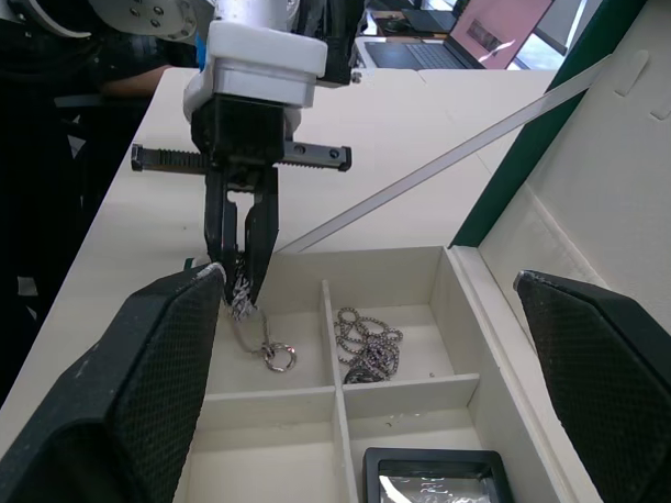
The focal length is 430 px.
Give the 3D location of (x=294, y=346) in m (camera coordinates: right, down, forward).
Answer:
(-0.027, 0.063, 0.285)

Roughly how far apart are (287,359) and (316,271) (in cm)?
6.1

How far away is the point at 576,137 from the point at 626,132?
3.1cm

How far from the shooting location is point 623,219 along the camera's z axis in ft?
0.661

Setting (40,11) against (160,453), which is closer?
(160,453)

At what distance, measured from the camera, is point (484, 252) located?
0.972 feet

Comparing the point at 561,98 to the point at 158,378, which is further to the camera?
the point at 561,98

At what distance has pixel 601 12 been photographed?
217 millimetres

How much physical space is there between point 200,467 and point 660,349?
0.226 m

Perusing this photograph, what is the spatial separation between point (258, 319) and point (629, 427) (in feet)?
0.837

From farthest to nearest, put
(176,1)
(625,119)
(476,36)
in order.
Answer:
(476,36), (176,1), (625,119)

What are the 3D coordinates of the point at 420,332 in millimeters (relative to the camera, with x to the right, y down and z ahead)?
(59, 56, 297)

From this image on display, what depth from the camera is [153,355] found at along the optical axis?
0.064 metres

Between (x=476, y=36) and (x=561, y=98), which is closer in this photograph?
(x=561, y=98)

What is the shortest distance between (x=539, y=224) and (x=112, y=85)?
2.830 ft

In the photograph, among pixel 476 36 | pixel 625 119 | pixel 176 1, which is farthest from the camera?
pixel 476 36

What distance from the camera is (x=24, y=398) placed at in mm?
246

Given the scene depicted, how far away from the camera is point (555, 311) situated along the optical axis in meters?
0.088

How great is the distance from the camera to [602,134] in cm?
21.8

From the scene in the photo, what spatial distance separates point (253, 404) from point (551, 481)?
147mm

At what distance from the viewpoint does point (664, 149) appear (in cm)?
18.6

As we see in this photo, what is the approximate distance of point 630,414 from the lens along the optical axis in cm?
6.5

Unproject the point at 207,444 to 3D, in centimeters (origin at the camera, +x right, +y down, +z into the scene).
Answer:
(-7.0, 10.6, 23.6)
